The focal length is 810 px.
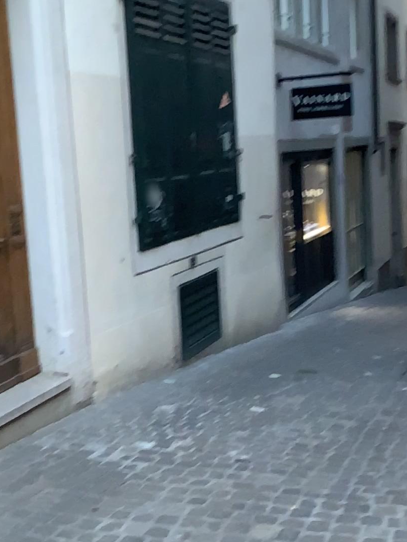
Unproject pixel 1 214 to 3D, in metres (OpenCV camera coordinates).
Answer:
(-1.15, -0.32, 4.62)

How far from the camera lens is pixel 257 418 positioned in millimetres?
4670

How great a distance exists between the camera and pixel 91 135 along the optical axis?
16.4 feet

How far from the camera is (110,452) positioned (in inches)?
160

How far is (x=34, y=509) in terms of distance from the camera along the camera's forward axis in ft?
11.0

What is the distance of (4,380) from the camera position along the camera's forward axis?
4.61m

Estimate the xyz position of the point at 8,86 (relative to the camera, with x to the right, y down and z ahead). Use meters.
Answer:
(-1.13, -1.07, 4.67)

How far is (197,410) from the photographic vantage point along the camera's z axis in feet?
15.9

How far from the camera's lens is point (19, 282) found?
477 cm

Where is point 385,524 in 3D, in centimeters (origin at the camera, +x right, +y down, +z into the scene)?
(70, 97, 311)

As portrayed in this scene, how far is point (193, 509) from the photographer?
333 cm

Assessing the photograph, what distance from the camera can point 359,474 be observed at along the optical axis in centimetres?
367
